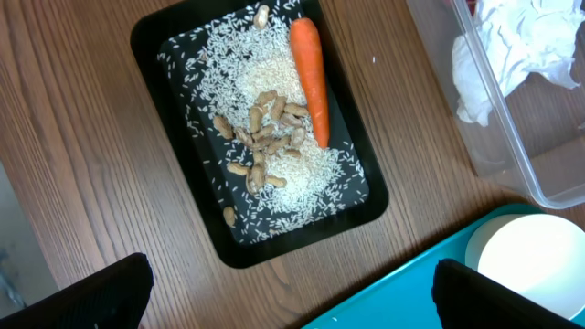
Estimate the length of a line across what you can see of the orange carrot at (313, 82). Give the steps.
Real size ~ 2.3 cm
Edges: (302, 85), (324, 80)
Size in pixels = sqrt((324 - 302)**2 + (85 - 80)**2) = 23 px
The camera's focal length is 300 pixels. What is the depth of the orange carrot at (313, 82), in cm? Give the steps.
Distance from the camera = focal length * real size / size in pixels = 300 * 2.3 / 23 = 30.0 cm
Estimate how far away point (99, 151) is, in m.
0.34
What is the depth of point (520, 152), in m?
0.23
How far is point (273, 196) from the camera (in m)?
0.34
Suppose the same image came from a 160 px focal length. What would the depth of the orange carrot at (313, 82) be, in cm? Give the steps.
Distance from the camera = focal length * real size / size in pixels = 160 * 2.3 / 23 = 16.0 cm
